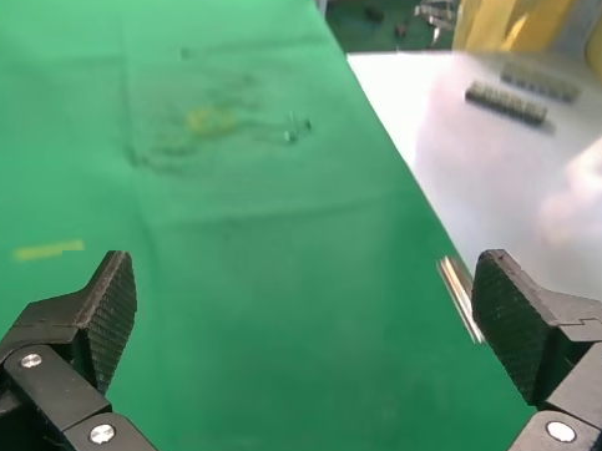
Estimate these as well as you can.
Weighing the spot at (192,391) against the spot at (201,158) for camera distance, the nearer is the spot at (192,391).
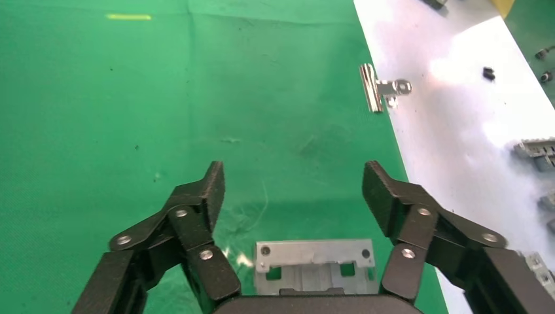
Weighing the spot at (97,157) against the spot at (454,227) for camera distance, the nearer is the spot at (454,227).
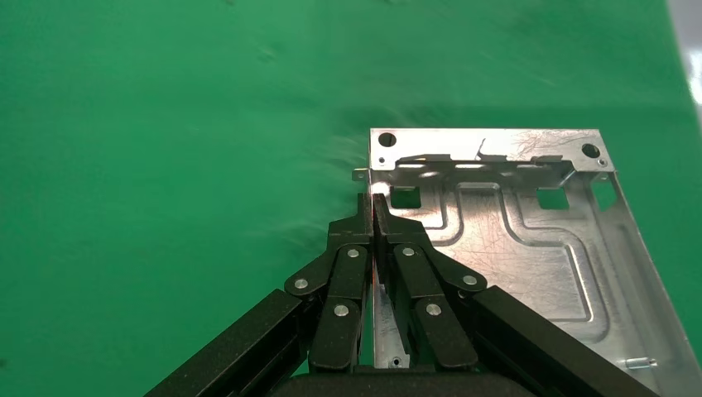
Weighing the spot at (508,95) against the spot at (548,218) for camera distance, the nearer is the spot at (548,218).
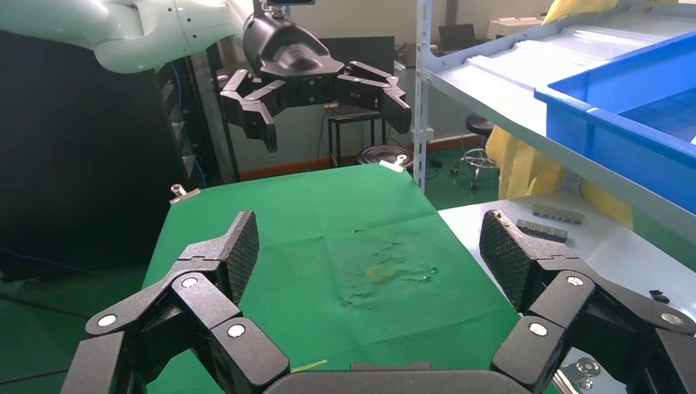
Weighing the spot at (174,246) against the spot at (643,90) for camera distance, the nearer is the spot at (643,90).
